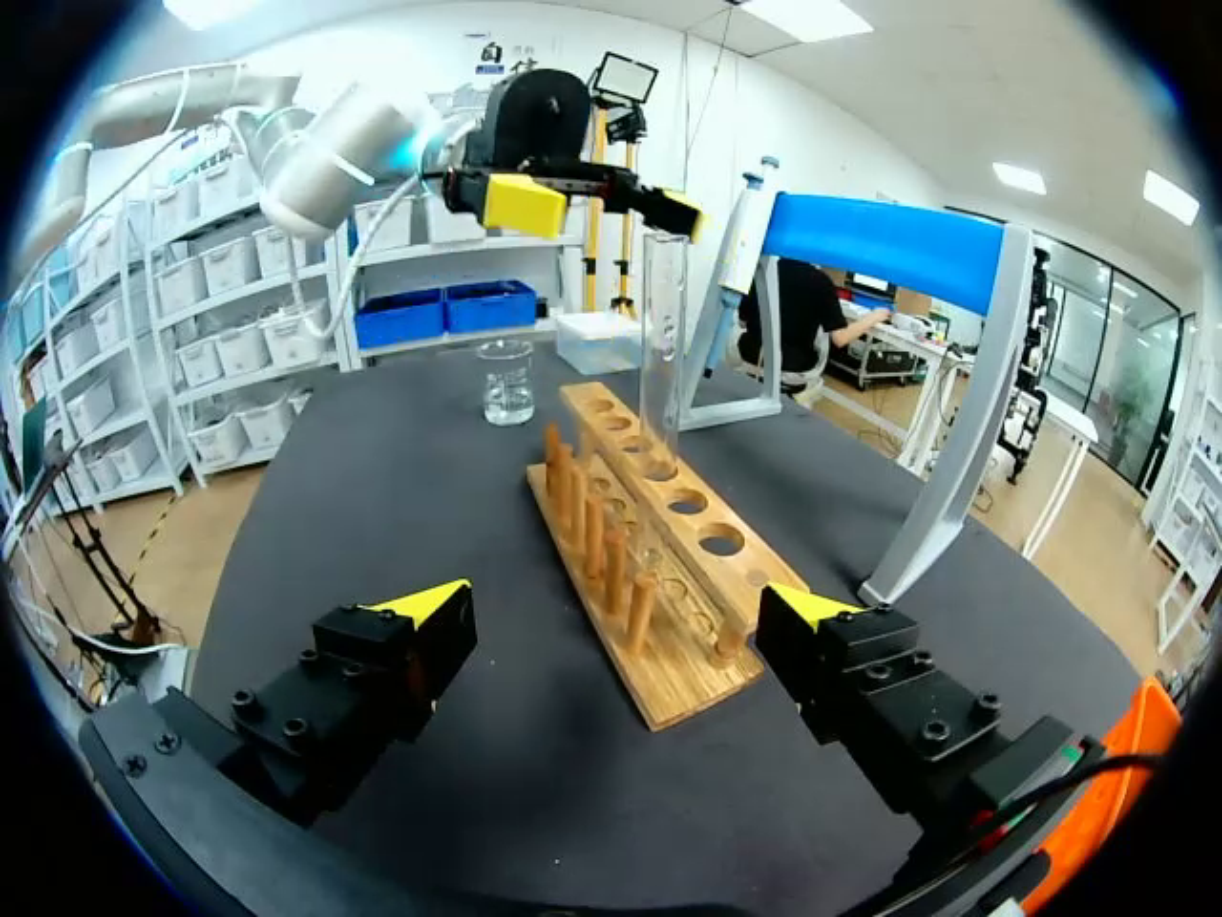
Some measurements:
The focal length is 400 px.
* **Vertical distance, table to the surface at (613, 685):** 0 centimetres
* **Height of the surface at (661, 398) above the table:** 13 centimetres
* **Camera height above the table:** 21 centimetres
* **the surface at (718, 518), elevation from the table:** 9 centimetres
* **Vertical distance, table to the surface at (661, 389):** 13 centimetres
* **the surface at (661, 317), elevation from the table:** 17 centimetres
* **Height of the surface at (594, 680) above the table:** 0 centimetres
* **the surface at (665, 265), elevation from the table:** 19 centimetres
